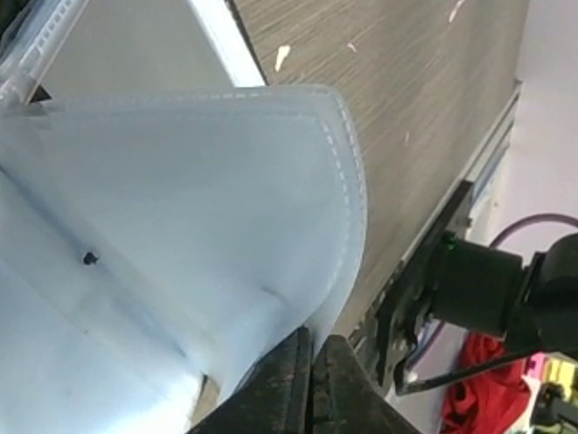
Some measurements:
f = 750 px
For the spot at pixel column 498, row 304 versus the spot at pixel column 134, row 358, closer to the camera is the spot at pixel column 134, row 358.
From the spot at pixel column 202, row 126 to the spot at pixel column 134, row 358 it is 76 mm.
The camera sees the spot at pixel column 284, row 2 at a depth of 241 mm.
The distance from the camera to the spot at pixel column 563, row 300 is 479 mm.
